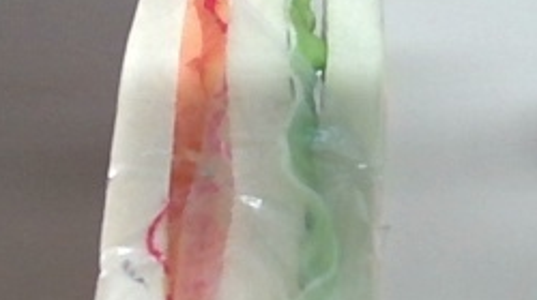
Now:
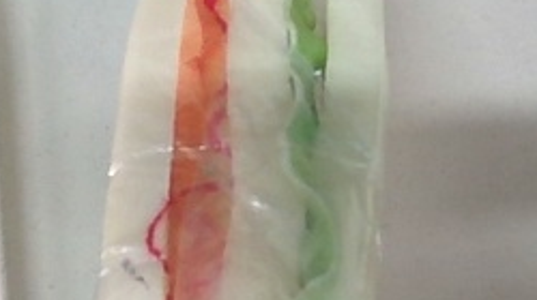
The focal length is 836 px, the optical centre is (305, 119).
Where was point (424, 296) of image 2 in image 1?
[452, 181]
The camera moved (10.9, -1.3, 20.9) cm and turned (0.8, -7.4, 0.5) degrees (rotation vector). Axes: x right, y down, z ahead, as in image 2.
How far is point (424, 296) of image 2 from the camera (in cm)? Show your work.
In image 1: (452, 181)
Lens distortion: small
Corrected for the turn = (452, 181) rotated by (-0.8, 7.4, -0.5) degrees = (567, 193)
Shift in x = 567 - 424 = 143 px
Pixels from centre = 567 - 305 = 262 px
Depth = (focal length * move right - pixels from centre * move ahead) / shift = (836 * 10.9 - 262 * 20.9) / 143 = (9112.4 - 5475.8) / 143 = 3636.6 / 143 = 25.4 cm
